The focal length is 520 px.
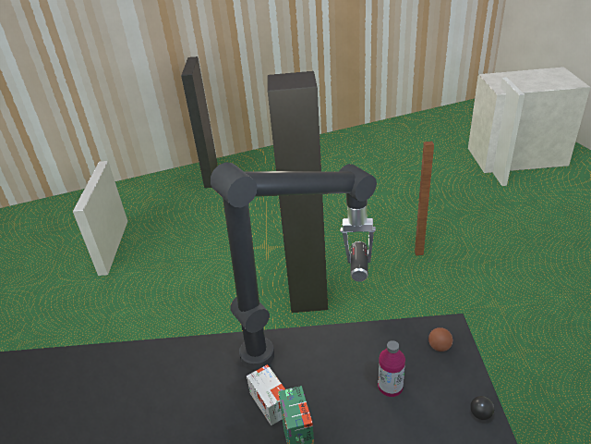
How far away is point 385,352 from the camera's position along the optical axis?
1.327 m

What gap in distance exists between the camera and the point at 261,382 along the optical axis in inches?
53.41

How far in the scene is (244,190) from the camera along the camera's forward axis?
3.788 feet

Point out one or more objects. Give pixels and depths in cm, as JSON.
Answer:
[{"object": "can", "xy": [359, 262], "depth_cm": 155.4}, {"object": "bottle", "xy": [391, 370], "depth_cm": 131.9}, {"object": "ball", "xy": [482, 408], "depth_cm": 128.2}]

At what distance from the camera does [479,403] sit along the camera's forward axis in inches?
50.73

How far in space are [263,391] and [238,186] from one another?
0.550 m

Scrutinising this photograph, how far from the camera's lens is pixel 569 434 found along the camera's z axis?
2.233 m

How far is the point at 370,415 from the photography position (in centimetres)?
134.3

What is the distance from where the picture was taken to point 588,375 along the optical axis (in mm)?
2462

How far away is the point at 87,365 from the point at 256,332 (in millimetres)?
539

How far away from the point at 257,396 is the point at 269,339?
207mm

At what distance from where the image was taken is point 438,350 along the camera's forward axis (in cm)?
146.7

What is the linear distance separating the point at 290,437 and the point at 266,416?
7.71 inches

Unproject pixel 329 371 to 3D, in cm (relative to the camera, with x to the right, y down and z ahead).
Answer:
(9.5, 42.1, 146.4)

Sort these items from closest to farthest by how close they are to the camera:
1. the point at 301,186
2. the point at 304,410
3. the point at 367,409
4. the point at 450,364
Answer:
1. the point at 304,410
2. the point at 301,186
3. the point at 367,409
4. the point at 450,364

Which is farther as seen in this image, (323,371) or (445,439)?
(323,371)

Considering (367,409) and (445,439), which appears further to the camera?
(367,409)

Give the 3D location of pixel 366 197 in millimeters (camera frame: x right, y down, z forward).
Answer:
(192, -67, 1414)
